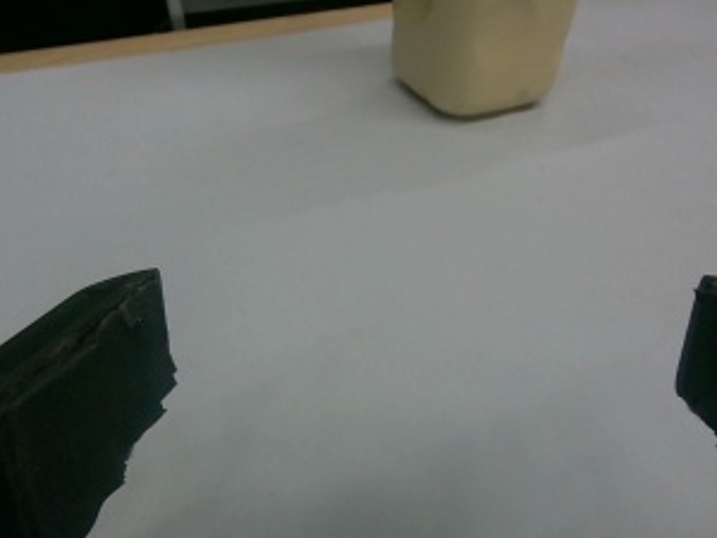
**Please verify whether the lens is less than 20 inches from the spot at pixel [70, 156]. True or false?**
true

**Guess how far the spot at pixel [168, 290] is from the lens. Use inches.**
roughly 7.8 inches

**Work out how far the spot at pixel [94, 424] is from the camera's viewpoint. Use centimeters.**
roughly 6.9 centimeters

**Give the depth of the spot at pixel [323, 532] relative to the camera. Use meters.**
roughly 0.136 meters

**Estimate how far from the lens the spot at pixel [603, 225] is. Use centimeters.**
roughly 23.0 centimeters

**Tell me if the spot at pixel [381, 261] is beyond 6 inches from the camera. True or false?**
true

